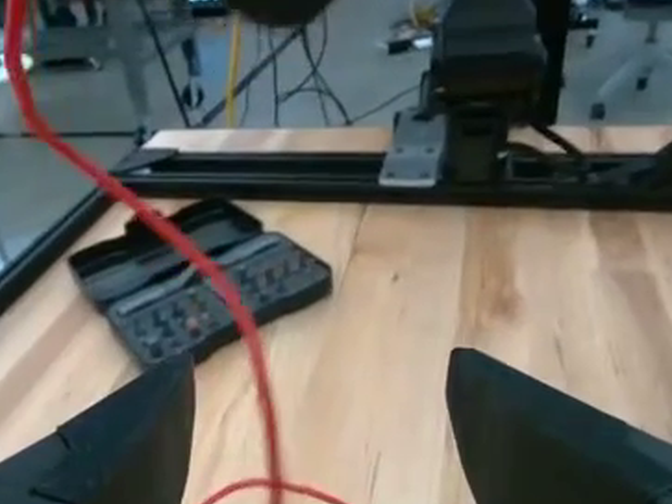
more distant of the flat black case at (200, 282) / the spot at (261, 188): the spot at (261, 188)
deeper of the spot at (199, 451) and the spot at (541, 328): the spot at (541, 328)
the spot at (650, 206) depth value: 20.7 inches
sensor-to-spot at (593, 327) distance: 16.3 inches
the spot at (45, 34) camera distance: 121.2 inches
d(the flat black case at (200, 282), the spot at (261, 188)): 6.7 inches
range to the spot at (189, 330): 16.1 inches
